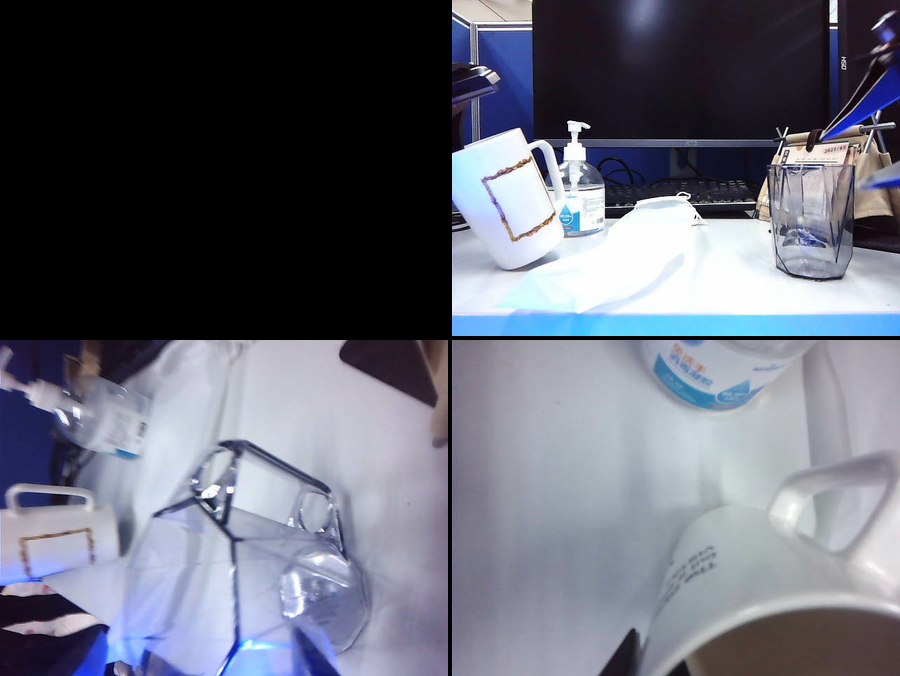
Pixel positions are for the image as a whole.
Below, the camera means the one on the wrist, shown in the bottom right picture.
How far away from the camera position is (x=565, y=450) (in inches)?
7.01

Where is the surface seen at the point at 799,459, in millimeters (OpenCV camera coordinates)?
(80, -34, 216)

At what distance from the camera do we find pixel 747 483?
0.205 meters

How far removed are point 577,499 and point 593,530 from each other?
0.019 m

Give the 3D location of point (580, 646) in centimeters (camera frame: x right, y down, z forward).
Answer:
(-5.4, 7.3, 17.0)

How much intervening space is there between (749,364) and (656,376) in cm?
6.3

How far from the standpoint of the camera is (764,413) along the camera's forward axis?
0.213 metres

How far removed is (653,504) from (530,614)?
8.7cm

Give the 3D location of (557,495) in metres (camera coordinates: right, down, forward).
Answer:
(-0.068, -0.007, 0.175)

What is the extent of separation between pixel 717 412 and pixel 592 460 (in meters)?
0.084

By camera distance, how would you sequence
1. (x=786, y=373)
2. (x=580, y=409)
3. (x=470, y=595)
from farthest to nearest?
1. (x=786, y=373)
2. (x=580, y=409)
3. (x=470, y=595)

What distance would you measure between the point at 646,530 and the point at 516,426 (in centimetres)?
9.0

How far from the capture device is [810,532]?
0.211m

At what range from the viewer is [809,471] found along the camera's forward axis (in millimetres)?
213

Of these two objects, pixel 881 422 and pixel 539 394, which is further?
pixel 881 422

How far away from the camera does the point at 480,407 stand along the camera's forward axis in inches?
6.65

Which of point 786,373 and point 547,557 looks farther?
point 786,373

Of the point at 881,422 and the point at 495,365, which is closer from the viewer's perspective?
the point at 495,365

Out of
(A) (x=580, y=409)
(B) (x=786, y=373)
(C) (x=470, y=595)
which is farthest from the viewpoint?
(B) (x=786, y=373)

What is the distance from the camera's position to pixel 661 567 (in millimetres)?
186

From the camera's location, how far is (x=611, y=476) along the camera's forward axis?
18.3 centimetres

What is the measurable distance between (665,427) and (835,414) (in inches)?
4.92

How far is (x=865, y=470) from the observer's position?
0.217 meters
